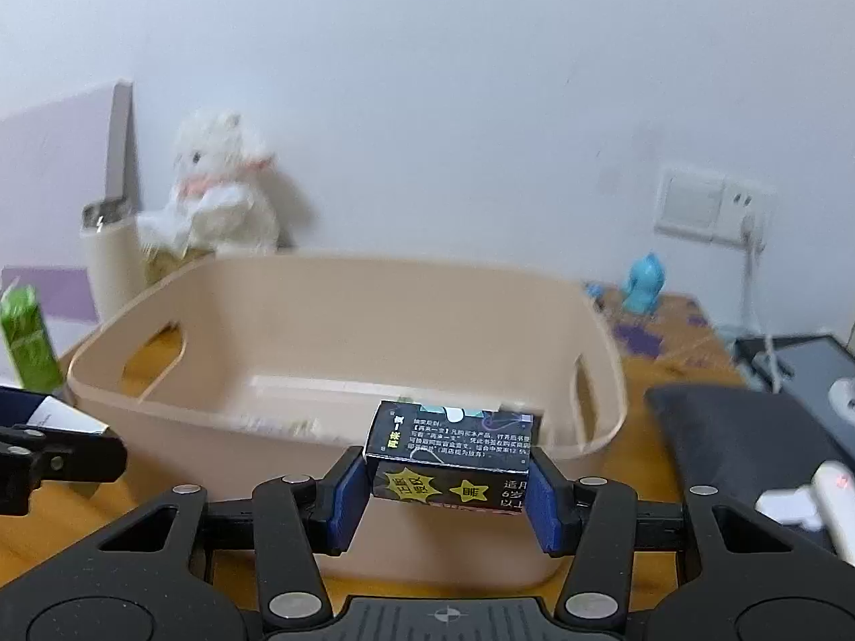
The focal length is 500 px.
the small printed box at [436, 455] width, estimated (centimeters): 2.8
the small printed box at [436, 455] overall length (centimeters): 4.4
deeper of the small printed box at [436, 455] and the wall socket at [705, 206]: wall socket
